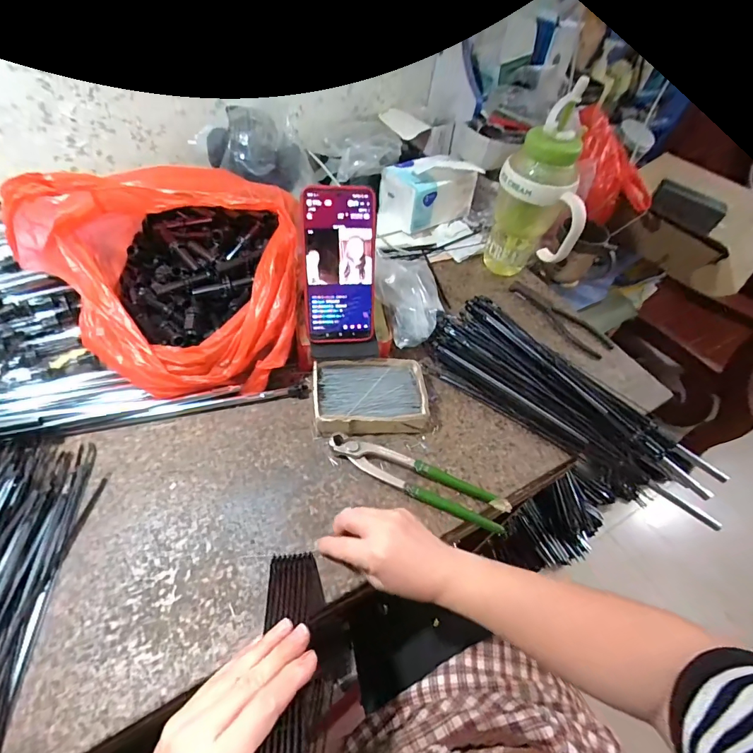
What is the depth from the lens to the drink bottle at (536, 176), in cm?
59.8
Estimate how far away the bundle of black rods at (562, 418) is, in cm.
50.7
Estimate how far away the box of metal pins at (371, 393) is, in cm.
48.0
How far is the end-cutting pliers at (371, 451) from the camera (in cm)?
43.6
